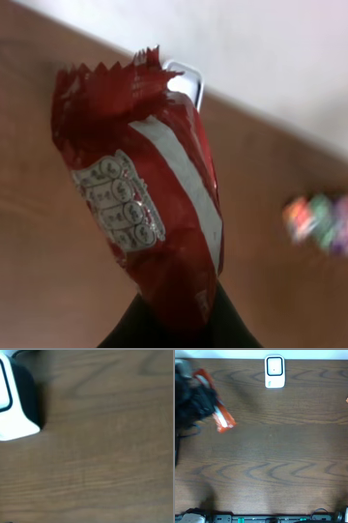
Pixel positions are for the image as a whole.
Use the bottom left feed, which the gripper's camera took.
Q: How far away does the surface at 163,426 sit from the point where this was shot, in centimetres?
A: 41.5cm
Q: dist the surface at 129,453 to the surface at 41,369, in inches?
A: 9.4in
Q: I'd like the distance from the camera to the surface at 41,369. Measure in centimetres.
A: 55.0cm
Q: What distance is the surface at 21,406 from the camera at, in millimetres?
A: 469mm
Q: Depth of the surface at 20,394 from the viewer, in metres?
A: 0.475m
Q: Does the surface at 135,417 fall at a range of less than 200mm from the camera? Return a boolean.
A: false
